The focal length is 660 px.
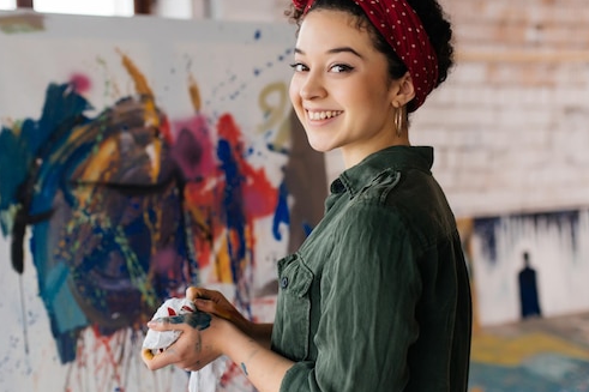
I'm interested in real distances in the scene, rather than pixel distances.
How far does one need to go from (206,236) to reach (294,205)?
0.35 metres

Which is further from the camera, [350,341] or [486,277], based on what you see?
[486,277]

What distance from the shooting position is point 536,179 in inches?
176

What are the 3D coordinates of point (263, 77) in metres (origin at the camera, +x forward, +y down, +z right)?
(2.24, -0.40, -0.11)

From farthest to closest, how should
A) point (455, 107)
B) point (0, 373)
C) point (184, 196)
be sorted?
1. point (455, 107)
2. point (184, 196)
3. point (0, 373)

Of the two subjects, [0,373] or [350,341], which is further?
[0,373]

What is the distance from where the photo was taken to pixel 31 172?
69.6 inches

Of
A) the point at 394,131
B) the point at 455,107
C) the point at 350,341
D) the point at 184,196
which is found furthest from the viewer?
the point at 455,107

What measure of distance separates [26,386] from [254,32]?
130 cm

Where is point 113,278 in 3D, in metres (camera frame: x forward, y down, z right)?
(1.91, 0.24, -0.53)

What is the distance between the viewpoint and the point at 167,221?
2.03m

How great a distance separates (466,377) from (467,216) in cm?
324

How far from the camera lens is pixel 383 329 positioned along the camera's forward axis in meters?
0.84

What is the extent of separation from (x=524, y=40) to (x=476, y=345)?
1.98 m

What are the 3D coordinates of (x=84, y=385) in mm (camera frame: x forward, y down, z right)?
(1840, 535, -592)

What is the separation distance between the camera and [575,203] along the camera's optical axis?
4.57 meters

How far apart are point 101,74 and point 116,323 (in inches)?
28.6

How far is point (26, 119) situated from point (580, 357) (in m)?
3.18

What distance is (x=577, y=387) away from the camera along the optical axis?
3.29 metres

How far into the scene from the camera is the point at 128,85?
1.97 m

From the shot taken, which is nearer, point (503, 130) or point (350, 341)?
point (350, 341)

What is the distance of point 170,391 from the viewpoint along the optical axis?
198cm

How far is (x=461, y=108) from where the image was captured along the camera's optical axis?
4.23m
